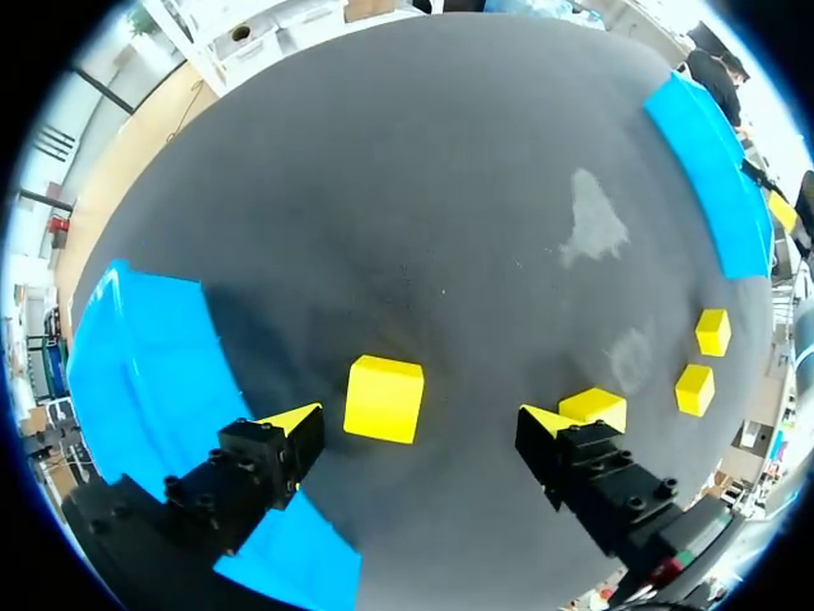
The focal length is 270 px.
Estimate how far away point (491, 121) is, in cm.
13.8
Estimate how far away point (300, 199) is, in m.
0.13
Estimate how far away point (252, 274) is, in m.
0.13
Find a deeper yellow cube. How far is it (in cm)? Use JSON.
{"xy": [386, 387], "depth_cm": 10.4}
